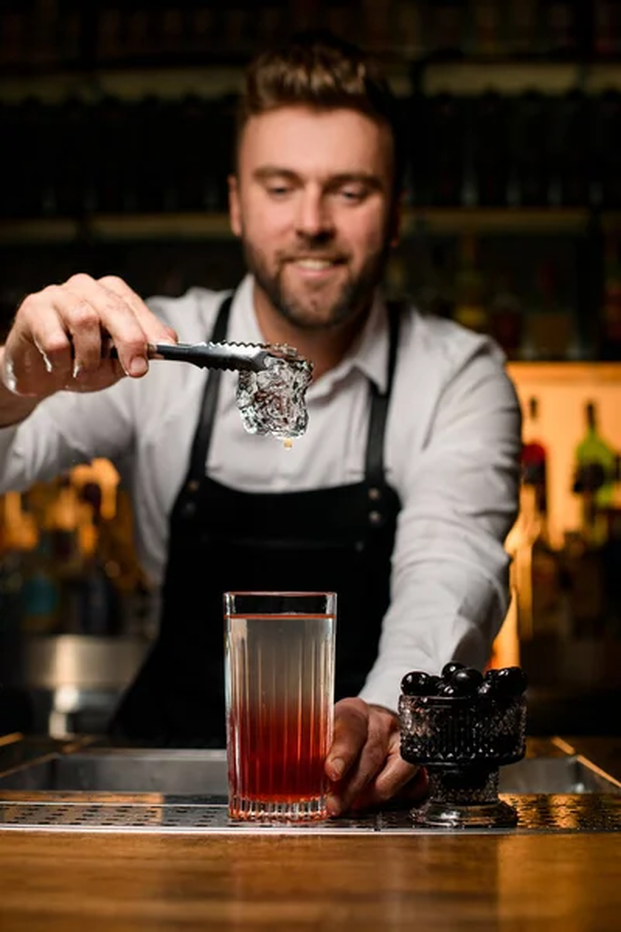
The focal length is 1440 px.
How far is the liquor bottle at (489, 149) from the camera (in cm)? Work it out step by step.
Edges: (489, 92), (492, 206)
Physical span: about 28.9 cm
Apparent span = sqrt((492 - 489)^2 + (206 - 92)^2) = 114 px
Distance from the camera = focal length * physical span / apparent span = 1440 * 28.9 / 114 = 365.1 cm
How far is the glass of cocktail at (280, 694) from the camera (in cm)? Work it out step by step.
Edges: (280, 592), (280, 822)
Physical span: about 19.1 cm
Apparent span = 822 - 592 = 230 px
Distance from the camera = focal length * physical span / apparent span = 1440 * 19.1 / 230 = 119.6 cm
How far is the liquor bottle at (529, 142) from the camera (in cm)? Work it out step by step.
Edges: (527, 92), (526, 206)
Physical span: about 28.8 cm
Apparent span = sqrt((527 - 526)^2 + (206 - 92)^2) = 114 px
Distance from the camera = focal length * physical span / apparent span = 1440 * 28.8 / 114 = 363.8 cm
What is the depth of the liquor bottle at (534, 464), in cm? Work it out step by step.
Edges: (537, 400), (537, 512)
Physical span: about 26.6 cm
Apparent span = 512 - 400 = 112 px
Distance from the camera = focal length * physical span / apparent span = 1440 * 26.6 / 112 = 342.0 cm
